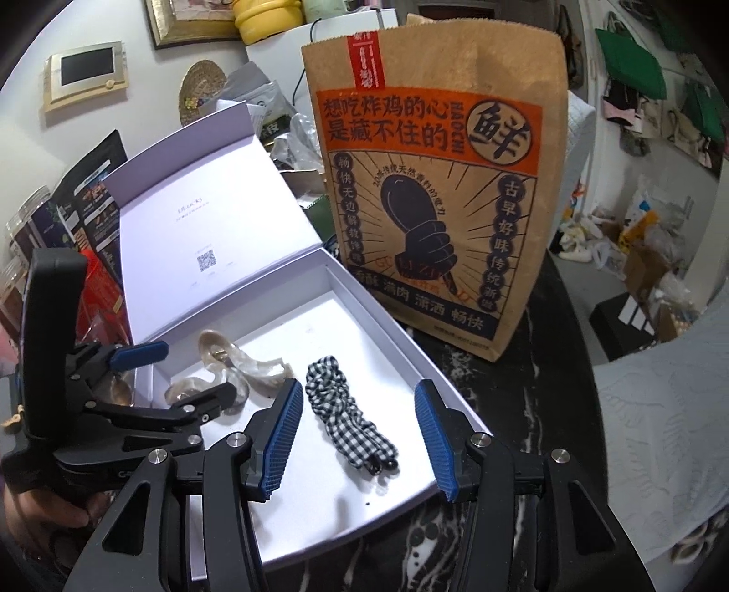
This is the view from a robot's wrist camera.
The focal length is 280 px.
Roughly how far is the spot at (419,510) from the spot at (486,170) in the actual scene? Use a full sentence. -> The distance of the spot at (419,510) from the spot at (486,170) is about 8.1 inches.
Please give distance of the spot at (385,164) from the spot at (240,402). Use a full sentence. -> distance from the spot at (385,164) to the spot at (240,402) is roughly 8.6 inches
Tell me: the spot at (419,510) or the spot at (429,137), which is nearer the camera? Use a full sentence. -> Of the spot at (419,510) and the spot at (429,137), the camera is closer to the spot at (429,137).
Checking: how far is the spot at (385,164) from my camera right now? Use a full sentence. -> The spot at (385,164) is at a depth of 6.3 inches.
